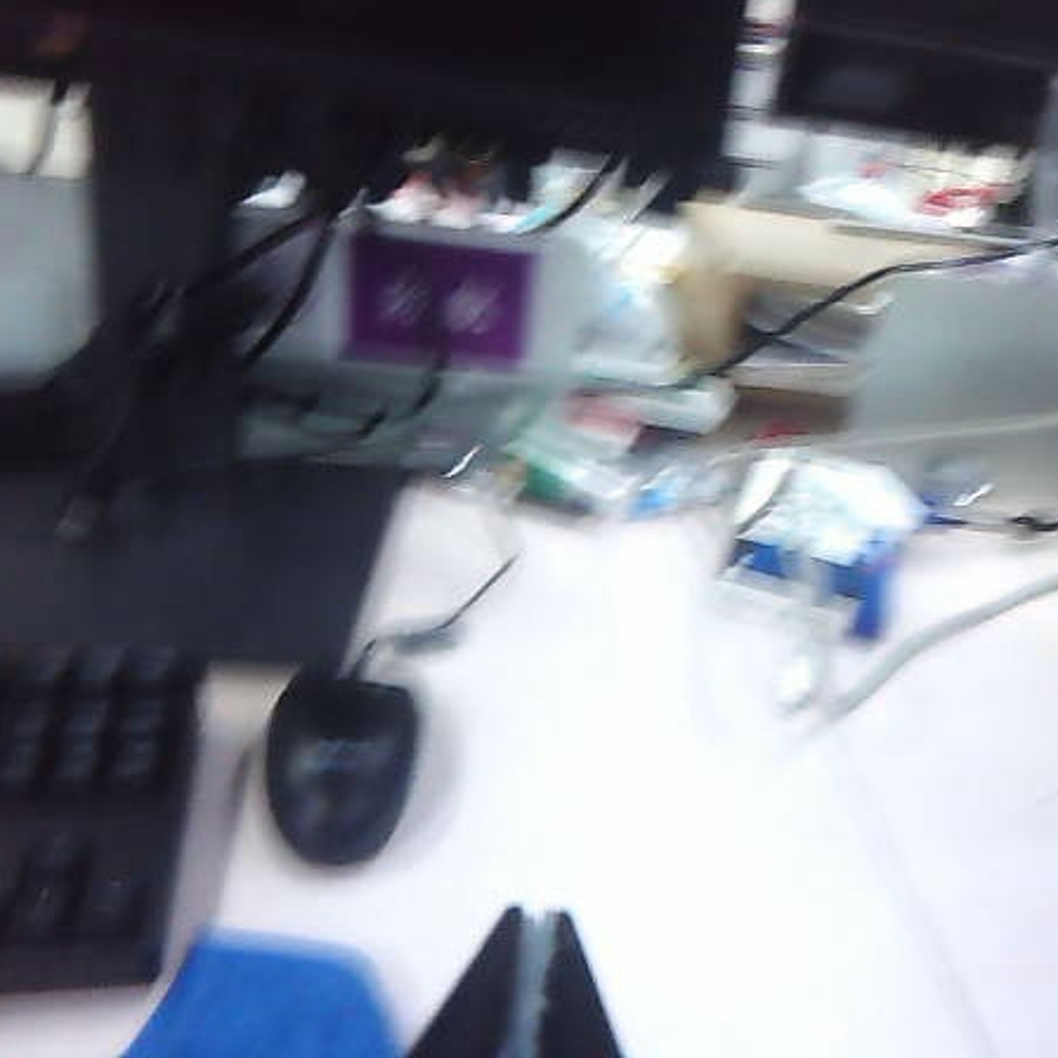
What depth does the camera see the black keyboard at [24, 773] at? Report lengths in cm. 37.6 cm
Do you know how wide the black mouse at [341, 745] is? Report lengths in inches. 2.2 in
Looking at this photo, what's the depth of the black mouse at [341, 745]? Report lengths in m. 0.417 m
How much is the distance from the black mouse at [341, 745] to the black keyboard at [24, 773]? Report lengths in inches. 4.2 in
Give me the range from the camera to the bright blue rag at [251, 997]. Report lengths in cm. 34.4 cm
